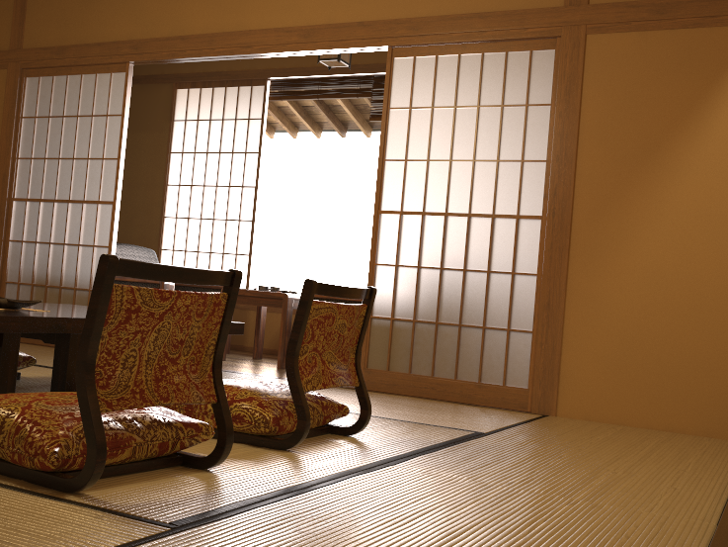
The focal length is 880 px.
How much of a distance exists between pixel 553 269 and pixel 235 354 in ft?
10.0

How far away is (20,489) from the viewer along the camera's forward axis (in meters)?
1.97

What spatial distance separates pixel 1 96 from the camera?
6.30 meters

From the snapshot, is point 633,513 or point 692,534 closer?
point 692,534

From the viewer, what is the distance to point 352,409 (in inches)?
156

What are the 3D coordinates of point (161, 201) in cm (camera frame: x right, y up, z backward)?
(-179, 64, -773)

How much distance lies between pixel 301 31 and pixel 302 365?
294cm

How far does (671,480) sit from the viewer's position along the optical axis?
2.86m

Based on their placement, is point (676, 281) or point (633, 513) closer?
point (633, 513)

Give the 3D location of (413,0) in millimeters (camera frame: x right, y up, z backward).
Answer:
(276, 1527, -4905)

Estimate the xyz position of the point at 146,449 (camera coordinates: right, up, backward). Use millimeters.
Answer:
(-558, -452, -2243)

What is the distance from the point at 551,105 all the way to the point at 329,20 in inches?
57.1

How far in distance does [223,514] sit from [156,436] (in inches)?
17.4

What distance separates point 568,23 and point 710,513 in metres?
2.86

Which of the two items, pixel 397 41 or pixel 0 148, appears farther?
pixel 0 148

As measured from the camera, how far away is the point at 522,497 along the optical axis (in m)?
2.38

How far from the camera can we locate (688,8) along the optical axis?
424cm

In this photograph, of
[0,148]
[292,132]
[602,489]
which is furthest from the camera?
[292,132]

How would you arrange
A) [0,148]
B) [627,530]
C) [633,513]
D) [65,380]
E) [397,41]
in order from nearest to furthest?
[627,530], [633,513], [65,380], [397,41], [0,148]

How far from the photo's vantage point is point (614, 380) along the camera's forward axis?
14.1ft

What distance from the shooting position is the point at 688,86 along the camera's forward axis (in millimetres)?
4230

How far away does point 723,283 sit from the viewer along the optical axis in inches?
162

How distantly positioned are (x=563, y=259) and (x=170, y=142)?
4411 millimetres
